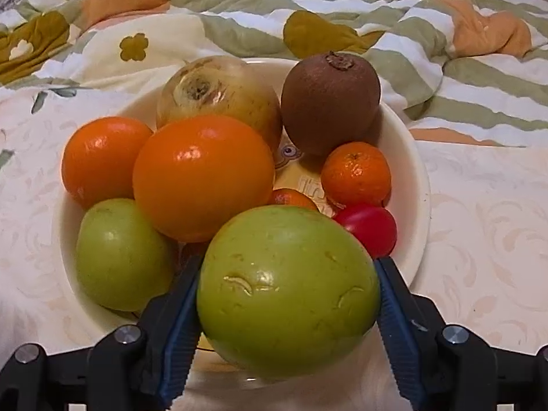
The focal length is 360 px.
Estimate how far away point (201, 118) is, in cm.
14.2
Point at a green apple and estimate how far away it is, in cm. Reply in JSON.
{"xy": [289, 285], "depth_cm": 8.4}
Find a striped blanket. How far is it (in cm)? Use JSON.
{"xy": [476, 57], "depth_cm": 60.0}
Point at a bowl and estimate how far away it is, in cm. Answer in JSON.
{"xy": [408, 204], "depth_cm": 16.7}
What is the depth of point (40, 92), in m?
0.31
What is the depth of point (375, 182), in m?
0.17
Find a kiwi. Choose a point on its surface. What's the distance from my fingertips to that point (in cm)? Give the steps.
Where the fingertips would meet: pixel (291, 273), depth: about 12.9 cm
Kiwi: pixel (331, 94), depth: about 17.0 cm
Ahead = object depth - fingertip depth = 17.0 - 12.9 = 4.1 cm
Right of the fingertips: about 2.0 cm
Down from the fingertips: about -7.6 cm
Distance = sqrt(ahead^2 + right^2 + down^2) = sqrt(4.1^2 + 2.0^2 + (-7.6)^2) = 8.9 cm
